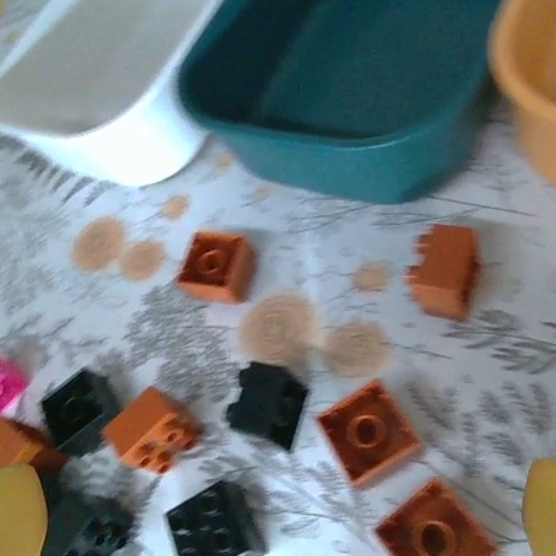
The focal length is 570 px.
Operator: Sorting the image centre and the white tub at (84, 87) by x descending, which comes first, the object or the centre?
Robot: The centre.
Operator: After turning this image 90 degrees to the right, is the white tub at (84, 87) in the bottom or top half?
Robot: Top.
